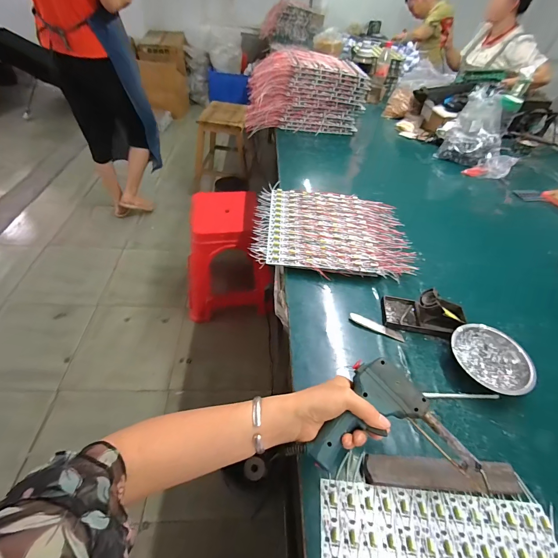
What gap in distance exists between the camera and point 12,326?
1.274 metres

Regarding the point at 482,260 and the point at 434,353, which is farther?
the point at 482,260

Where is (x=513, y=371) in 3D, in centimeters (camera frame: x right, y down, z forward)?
(39.9, 15.7, 51.8)

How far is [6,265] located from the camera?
1514mm

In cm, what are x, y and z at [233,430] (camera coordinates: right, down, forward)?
(-5.1, 16.8, 33.9)

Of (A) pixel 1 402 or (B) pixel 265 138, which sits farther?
(B) pixel 265 138

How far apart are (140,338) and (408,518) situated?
1190 millimetres

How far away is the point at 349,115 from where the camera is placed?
120.8 centimetres

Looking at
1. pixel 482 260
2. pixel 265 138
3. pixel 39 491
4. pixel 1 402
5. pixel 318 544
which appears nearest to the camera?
pixel 39 491

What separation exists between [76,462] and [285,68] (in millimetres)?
1225

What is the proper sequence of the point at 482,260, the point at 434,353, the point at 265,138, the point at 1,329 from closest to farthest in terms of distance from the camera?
the point at 434,353
the point at 482,260
the point at 1,329
the point at 265,138

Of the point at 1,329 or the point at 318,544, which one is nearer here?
the point at 318,544

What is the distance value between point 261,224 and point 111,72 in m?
1.052

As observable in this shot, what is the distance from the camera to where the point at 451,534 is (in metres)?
0.366

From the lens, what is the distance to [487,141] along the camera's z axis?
3.702 feet

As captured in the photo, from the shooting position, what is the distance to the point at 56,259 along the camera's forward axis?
4.993ft

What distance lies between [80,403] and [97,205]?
119.4 cm

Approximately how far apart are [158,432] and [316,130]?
1198 millimetres

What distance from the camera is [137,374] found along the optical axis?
1202mm

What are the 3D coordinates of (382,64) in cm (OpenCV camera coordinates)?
(48.2, -100.2, 142.0)

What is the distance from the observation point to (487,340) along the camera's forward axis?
1.811ft

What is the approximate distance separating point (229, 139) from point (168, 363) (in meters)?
2.001

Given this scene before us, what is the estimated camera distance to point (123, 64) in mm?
1233
